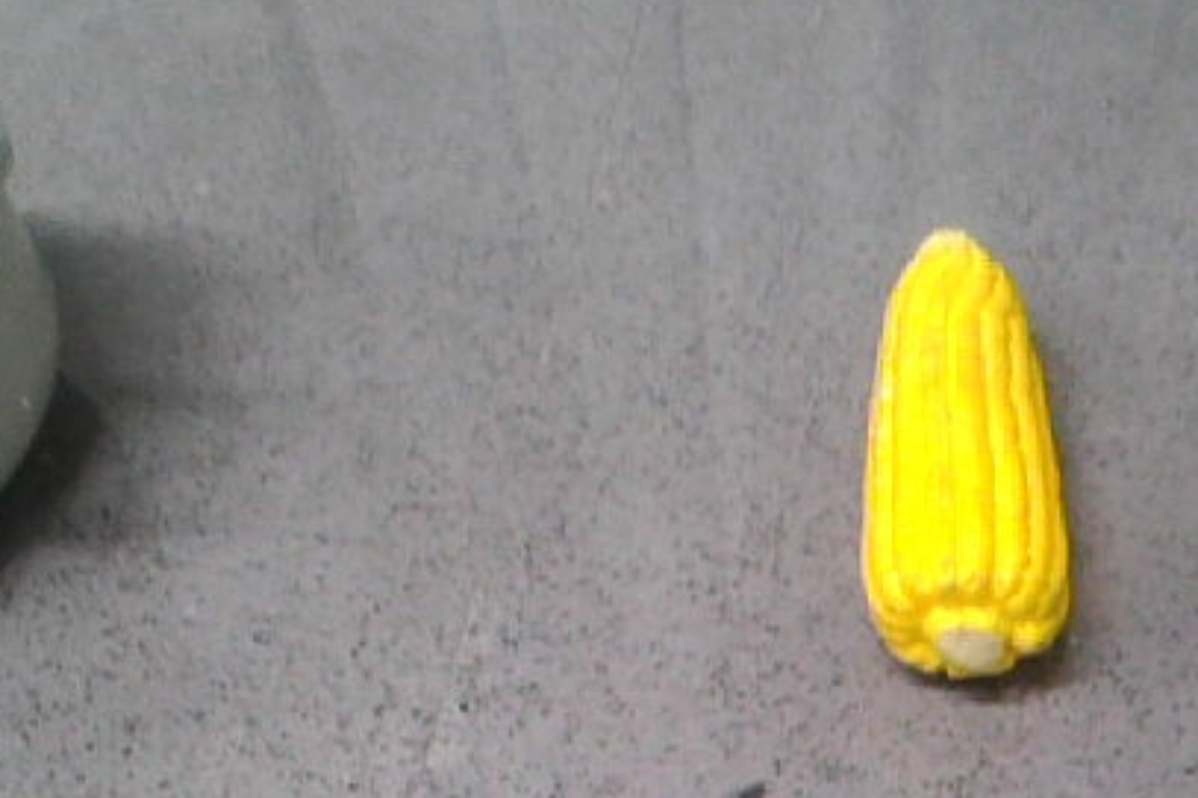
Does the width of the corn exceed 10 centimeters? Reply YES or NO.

NO

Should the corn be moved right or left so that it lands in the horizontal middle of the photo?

left

